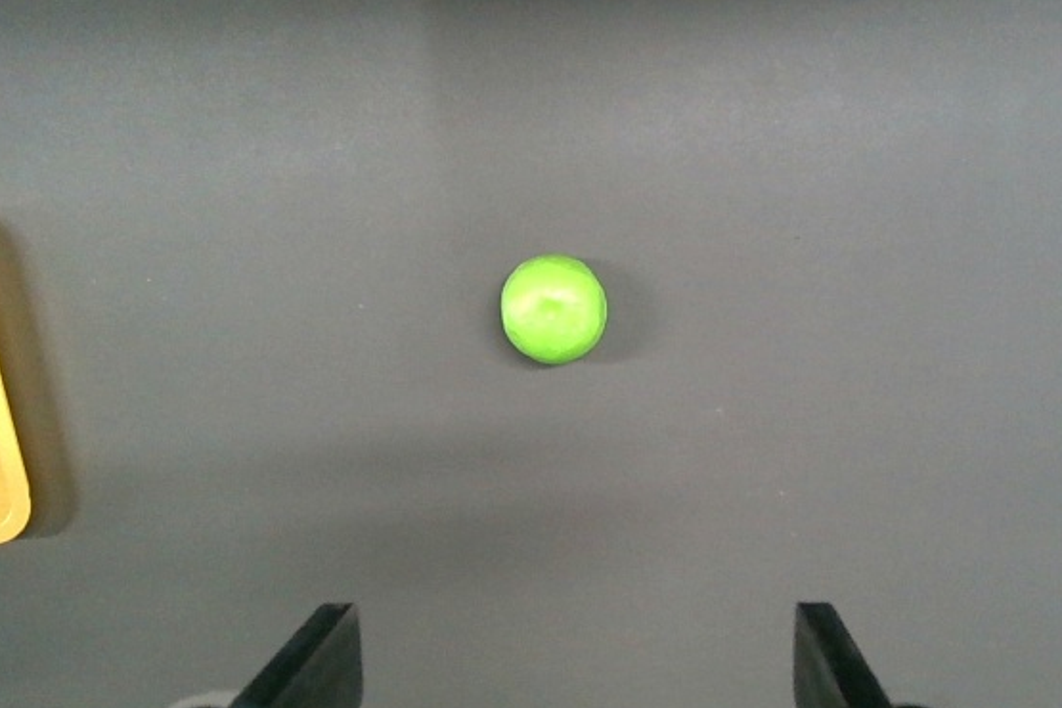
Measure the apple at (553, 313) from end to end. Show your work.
Actual span ≈ 7.6 cm
Edge pixels: (553, 255), (553, 364)
Span in the image = 364 - 255 = 109 px
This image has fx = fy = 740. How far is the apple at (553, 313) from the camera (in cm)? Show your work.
Depth = focal length * actual span / span in the image = 740 * 7.6 / 109 = 51.6 cm
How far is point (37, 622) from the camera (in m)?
0.630
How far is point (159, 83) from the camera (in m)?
0.540
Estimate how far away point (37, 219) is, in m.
0.561
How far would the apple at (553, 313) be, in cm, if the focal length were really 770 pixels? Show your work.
Depth = focal length * actual span / span in the image = 770 * 7.6 / 109 = 53.7 cm
